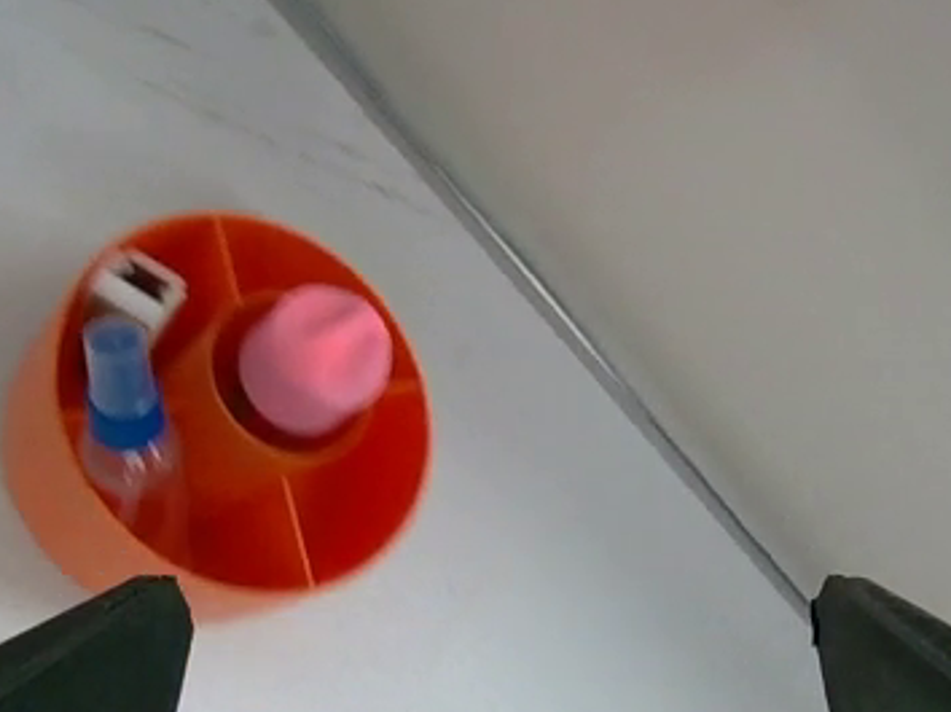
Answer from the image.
Before I do anything, I need to know how wide the bottle at x=132, y=460 is. No need to be exact.
1 inch
Camera-to-orange divided cup range? No need to be exact.
15 inches
